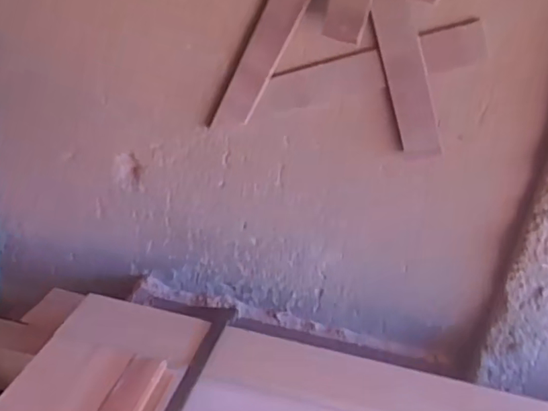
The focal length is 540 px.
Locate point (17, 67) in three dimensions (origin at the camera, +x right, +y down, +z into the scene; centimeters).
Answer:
(-47.9, -25.8, 102.9)

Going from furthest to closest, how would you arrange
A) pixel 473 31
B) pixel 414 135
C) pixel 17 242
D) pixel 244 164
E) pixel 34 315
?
pixel 17 242, pixel 34 315, pixel 244 164, pixel 414 135, pixel 473 31

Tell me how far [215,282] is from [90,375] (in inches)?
13.60

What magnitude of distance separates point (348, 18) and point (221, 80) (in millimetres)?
258

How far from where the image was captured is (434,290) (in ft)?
3.408

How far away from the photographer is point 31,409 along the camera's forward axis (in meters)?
0.837

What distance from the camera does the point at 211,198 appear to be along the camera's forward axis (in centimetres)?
108.7

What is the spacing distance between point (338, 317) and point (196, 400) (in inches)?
15.17

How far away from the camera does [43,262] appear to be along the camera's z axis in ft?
4.161

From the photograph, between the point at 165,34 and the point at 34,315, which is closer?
the point at 165,34

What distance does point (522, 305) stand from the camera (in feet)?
3.194

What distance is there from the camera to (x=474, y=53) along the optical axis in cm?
83.2

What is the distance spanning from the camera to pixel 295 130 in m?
0.972

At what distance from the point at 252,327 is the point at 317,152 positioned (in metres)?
0.430

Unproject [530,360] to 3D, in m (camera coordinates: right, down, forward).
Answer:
(0.496, 0.301, 1.029)

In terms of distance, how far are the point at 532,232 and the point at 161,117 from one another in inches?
27.54

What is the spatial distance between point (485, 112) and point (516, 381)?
54.9 cm

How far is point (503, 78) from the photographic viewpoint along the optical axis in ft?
2.764

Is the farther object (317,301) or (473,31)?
(317,301)

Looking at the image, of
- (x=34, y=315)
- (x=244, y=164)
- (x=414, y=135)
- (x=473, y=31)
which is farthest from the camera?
(x=34, y=315)

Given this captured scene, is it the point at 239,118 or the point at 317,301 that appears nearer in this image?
the point at 239,118

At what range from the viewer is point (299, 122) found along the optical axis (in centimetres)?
96.1

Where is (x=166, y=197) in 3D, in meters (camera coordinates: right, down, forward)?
(-0.219, -0.016, 1.112)
